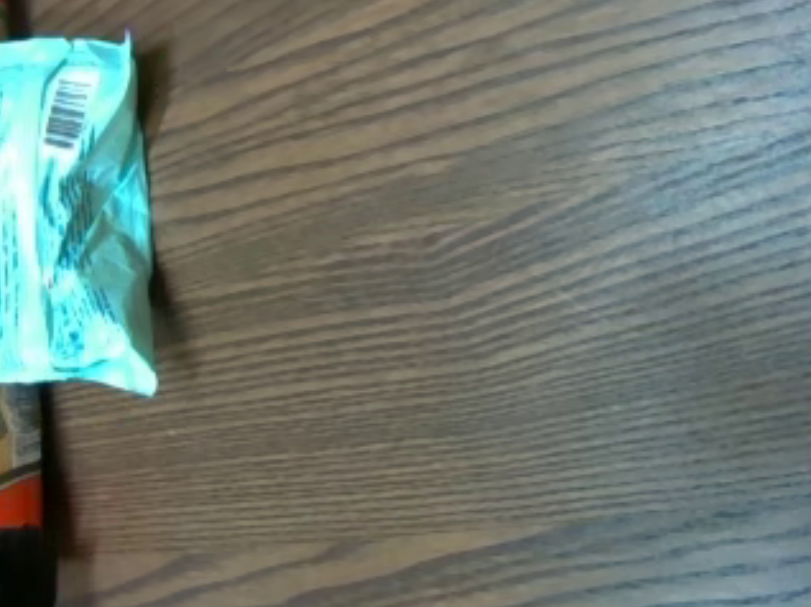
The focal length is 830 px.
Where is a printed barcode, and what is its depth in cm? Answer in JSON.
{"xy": [75, 85], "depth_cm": 27.9}
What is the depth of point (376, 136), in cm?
25.6
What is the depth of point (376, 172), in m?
0.257
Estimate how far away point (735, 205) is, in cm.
20.9
